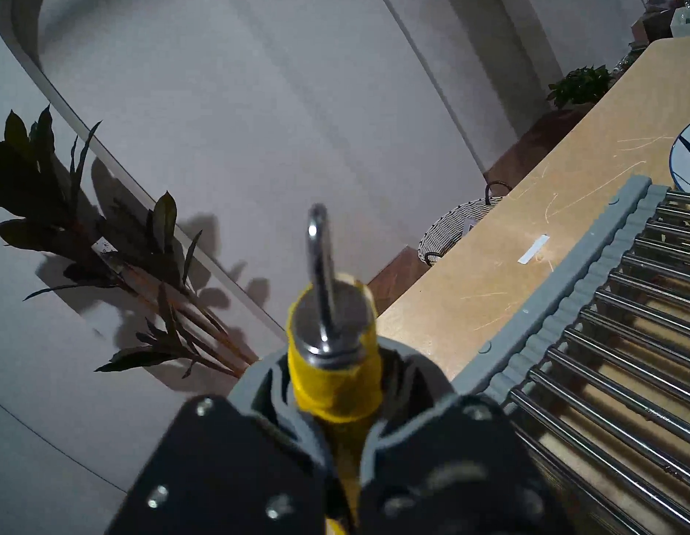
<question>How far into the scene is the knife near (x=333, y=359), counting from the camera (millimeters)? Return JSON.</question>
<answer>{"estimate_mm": 81}</answer>
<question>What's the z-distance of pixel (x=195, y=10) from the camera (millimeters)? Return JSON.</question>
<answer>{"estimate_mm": 1283}</answer>
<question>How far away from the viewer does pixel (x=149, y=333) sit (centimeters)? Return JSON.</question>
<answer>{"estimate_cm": 143.8}</answer>
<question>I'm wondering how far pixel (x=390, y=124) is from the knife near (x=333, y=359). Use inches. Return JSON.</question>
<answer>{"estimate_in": 63.3}</answer>
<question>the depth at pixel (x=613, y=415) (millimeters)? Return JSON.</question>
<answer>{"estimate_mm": 221}</answer>
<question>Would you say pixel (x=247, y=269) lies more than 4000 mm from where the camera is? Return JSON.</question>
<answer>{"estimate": false}</answer>
